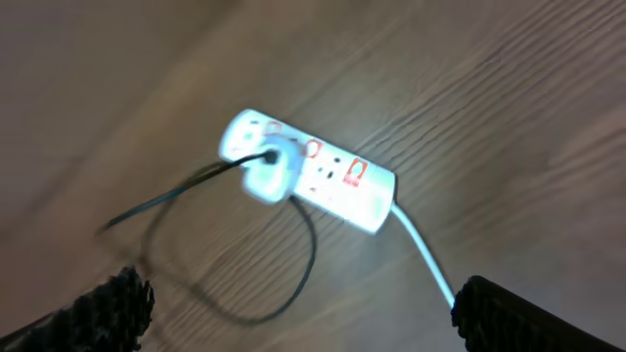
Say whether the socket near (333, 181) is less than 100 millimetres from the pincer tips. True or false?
false
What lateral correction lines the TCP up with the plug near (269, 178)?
Looks like 0.043 metres left.
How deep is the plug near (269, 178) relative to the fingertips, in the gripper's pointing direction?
That'd be 0.225 metres.
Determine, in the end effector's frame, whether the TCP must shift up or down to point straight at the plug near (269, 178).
For pointing at the plug near (269, 178), the required vertical shift in the tool frame is down.
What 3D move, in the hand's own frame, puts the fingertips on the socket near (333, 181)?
Move the gripper 0.023 metres right, 0.076 metres down and 0.234 metres forward.
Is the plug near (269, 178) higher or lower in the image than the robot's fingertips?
The plug near (269, 178) is higher in the image.
